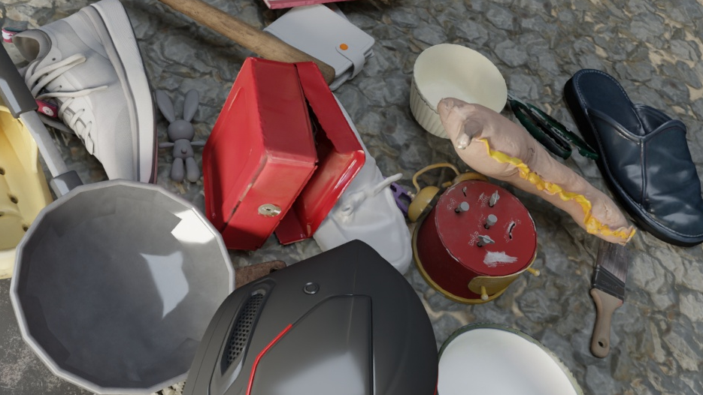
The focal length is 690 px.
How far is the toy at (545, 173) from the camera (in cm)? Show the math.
Edges: (437, 111), (635, 232)
Physical size ≈ 24.1 cm
Size in the image = sqrt((635 - 437)^2 + (232 - 111)^2) = 232 px
Distance from the camera = focal length * physical size / size in the image = 690 * 24.1 / 232 = 71.7 cm
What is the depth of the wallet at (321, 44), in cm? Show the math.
Edges: (289, 10), (359, 73)
Physical size ≈ 11.5 cm
Size in the image = sqrt((359 - 289)^2 + (73 - 10)^2) = 94 px
Distance from the camera = focal length * physical size / size in the image = 690 * 11.5 / 94 = 84.4 cm
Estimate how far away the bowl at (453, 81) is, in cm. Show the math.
Edges: (410, 91), (507, 91)
Physical size ≈ 11.7 cm
Size in the image = 507 - 410 = 97 px
Distance from the camera = focal length * physical size / size in the image = 690 * 11.7 / 97 = 83.2 cm
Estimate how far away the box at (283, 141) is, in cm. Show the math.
Edges: (254, 57), (254, 250)
Physical size ≈ 18.3 cm
Size in the image = 250 - 57 = 193 px
Distance from the camera = focal length * physical size / size in the image = 690 * 18.3 / 193 = 65.4 cm
